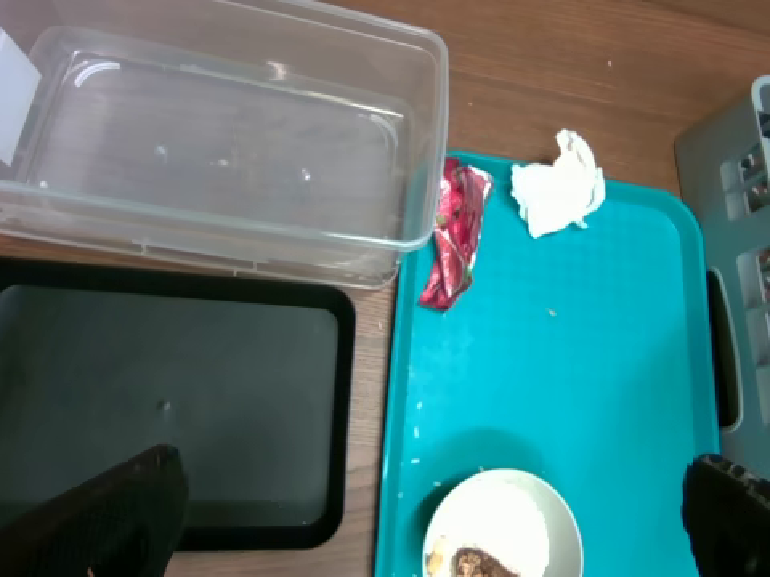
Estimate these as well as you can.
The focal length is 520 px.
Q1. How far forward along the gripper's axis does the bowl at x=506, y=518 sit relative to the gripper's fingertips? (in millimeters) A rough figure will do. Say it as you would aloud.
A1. two hundred fifteen millimetres

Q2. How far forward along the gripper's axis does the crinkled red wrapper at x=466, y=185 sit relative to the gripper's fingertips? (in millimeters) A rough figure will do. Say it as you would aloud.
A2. three hundred eighty-six millimetres

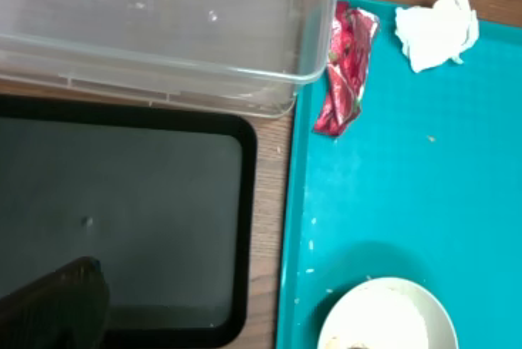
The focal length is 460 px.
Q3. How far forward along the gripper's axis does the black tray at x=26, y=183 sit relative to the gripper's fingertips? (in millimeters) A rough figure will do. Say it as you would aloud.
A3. two hundred forty-five millimetres

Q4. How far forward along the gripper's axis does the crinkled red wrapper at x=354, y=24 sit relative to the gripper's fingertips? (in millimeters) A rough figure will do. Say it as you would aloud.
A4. three hundred eighty-six millimetres

